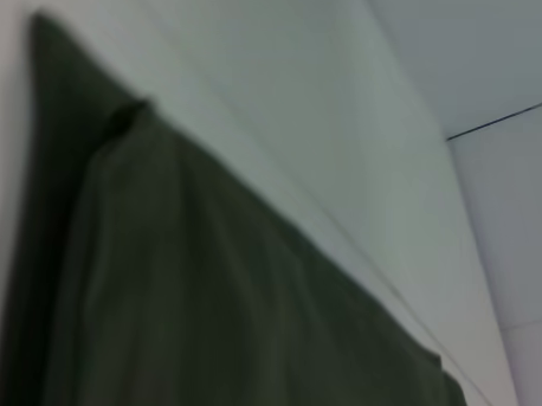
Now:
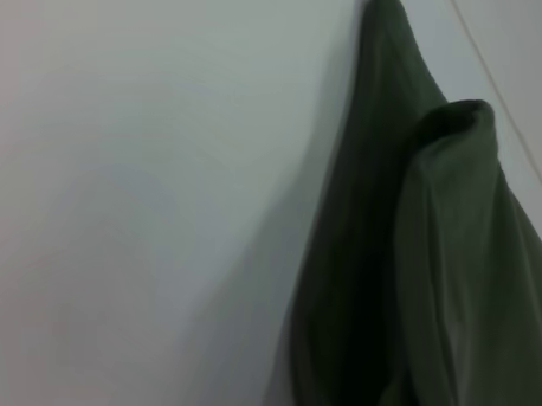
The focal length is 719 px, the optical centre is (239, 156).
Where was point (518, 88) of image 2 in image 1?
[238, 49]
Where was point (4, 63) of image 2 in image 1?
out of view
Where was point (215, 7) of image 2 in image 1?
out of view
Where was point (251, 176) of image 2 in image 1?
out of view
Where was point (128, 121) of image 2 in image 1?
out of view
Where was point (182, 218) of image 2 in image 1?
out of view
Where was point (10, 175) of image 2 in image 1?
out of view
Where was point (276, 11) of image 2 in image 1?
out of view
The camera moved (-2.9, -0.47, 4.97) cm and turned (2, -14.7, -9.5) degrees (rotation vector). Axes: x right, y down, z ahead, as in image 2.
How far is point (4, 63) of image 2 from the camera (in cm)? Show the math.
Same point in image 1: out of view, so can't triangulate
Depth by eye ≈ 14.2 cm
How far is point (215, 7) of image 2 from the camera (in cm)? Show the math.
Same point in image 1: out of view, so can't triangulate
Depth by eye ≈ 20.3 cm
